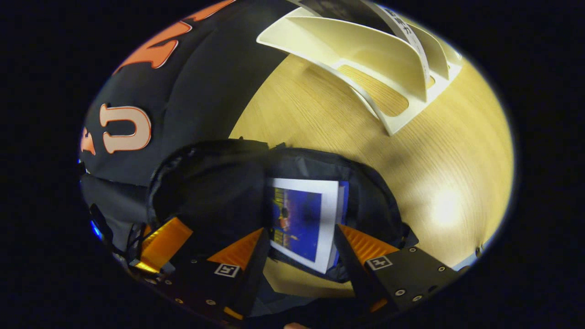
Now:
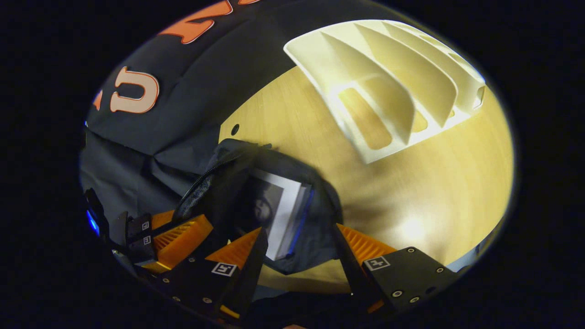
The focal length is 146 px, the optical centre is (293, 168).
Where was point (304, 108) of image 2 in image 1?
[304, 99]
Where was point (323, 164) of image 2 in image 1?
[347, 149]
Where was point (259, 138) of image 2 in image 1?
[268, 143]
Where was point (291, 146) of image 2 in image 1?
[305, 140]
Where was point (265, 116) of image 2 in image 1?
[267, 119]
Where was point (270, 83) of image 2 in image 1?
[260, 88]
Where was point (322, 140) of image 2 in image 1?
[336, 124]
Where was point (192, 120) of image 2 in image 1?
[195, 144]
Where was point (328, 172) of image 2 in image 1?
[356, 156]
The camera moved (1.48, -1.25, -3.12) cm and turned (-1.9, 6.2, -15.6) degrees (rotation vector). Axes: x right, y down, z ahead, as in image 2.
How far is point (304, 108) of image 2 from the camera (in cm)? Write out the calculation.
In image 1: (304, 99)
Lens distortion: too large to triangulate
Estimated depth ≈ 31.6 cm
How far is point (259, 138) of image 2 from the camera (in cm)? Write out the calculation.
In image 1: (268, 143)
Lens distortion: small
Without the rotation = (268, 143) rotated by (1.9, -6.2, 15.6) degrees = (260, 129)
Shift in y = 129 − 138 = -9 px, too small to triangulate
Estimated depth ≈ 39.1 cm
